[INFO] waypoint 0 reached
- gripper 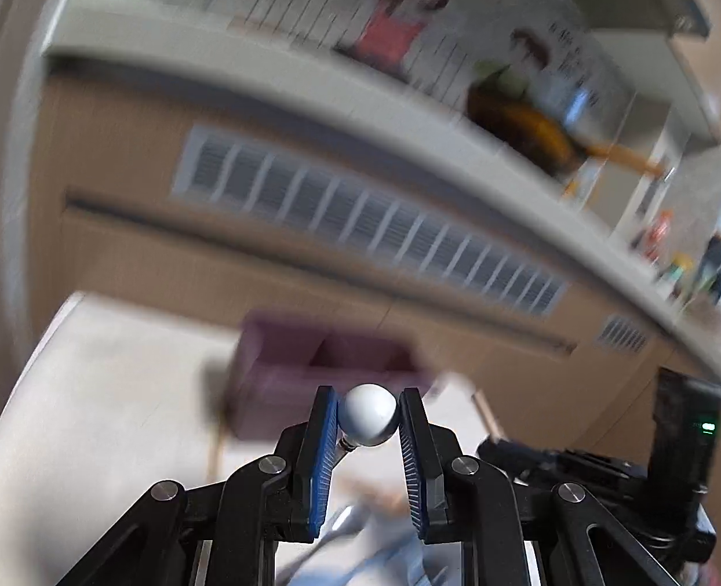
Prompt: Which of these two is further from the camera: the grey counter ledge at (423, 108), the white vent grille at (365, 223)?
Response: The white vent grille is deeper.

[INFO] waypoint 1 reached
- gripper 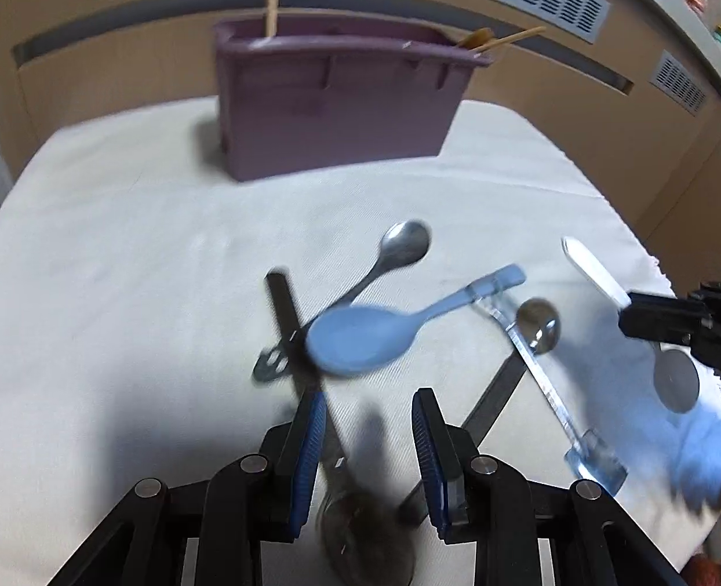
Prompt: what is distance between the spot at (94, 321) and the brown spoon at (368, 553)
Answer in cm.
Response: Around 17.3 cm.

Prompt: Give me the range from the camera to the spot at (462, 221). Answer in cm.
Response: Roughly 24.6 cm.

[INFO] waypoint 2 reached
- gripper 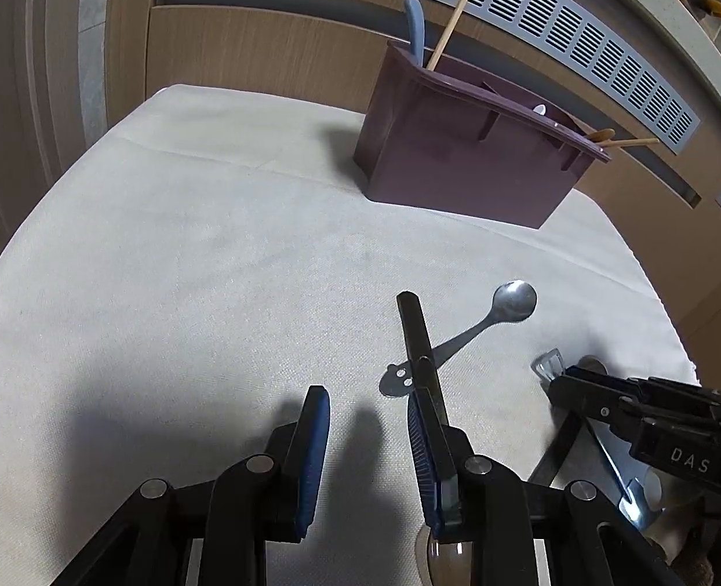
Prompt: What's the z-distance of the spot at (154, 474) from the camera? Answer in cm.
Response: It's about 10.3 cm away.

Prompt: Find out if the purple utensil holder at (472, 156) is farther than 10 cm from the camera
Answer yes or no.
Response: Yes

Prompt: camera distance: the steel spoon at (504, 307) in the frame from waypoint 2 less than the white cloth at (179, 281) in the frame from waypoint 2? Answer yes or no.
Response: No

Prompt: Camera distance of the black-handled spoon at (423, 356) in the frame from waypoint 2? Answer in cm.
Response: I'd estimate 17.5 cm.

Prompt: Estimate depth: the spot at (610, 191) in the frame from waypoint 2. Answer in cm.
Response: Roughly 43.0 cm from the viewpoint.

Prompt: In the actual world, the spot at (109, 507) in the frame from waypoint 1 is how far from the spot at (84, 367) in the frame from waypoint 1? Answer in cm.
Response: Just about 7.0 cm.

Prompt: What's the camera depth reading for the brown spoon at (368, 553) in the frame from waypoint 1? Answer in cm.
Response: I'd estimate 11.5 cm.

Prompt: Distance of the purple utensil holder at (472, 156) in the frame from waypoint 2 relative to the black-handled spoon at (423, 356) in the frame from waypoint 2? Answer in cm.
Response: Roughly 14.4 cm.

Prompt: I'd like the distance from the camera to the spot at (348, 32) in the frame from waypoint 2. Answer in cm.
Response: Estimated at 29.1 cm.

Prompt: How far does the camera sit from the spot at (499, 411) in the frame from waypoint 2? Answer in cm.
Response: Approximately 16.8 cm.

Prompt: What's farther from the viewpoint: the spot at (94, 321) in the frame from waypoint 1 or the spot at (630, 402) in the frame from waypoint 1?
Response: It would be the spot at (630, 402) in the frame from waypoint 1.

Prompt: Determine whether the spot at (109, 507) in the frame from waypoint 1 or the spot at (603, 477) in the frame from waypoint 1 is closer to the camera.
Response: It's the spot at (109, 507) in the frame from waypoint 1.

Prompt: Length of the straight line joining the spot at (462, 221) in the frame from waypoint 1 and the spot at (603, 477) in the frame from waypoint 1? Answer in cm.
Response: I get 19.5 cm.

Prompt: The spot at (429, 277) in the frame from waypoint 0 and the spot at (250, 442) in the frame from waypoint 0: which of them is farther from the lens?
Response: The spot at (429, 277) in the frame from waypoint 0 is further.

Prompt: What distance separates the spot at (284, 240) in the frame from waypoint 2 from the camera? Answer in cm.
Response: 19.8 cm or so.

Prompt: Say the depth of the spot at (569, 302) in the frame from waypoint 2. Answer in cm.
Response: I'd estimate 25.0 cm.

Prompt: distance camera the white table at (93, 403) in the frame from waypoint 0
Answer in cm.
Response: Its depth is about 23.9 cm.

